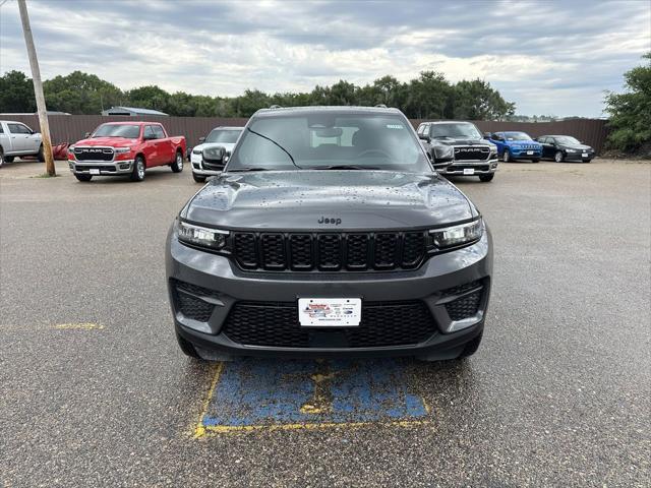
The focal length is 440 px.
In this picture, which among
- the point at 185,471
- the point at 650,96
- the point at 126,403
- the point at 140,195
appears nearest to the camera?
the point at 185,471

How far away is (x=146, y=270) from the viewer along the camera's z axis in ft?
16.5

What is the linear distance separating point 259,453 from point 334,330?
0.70m

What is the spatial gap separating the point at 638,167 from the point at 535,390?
79.2 ft

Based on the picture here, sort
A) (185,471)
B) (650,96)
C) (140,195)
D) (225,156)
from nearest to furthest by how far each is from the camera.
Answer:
(185,471)
(225,156)
(140,195)
(650,96)

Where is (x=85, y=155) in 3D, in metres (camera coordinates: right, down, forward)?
(-6.86, -2.55, 12.70)

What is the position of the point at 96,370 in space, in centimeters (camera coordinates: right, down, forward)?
(-152, 84, 293)

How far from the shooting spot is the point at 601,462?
6.97 feet

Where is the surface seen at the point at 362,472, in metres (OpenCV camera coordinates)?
(0.17, 1.06, 2.06)

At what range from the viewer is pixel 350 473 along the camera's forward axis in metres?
2.06

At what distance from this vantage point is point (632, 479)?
2010mm

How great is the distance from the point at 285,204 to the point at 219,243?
0.41 m

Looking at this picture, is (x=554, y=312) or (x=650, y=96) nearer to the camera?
(x=554, y=312)

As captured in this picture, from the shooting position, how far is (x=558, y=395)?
8.74ft

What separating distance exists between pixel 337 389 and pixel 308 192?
1212 mm

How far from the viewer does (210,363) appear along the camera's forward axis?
3.03 m

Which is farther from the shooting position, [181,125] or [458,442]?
[181,125]

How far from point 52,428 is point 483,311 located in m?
2.41

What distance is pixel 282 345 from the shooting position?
7.53 ft

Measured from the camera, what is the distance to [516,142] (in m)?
21.8

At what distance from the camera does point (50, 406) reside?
255cm

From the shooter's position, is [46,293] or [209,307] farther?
[46,293]

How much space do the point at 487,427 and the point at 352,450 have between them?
76 cm
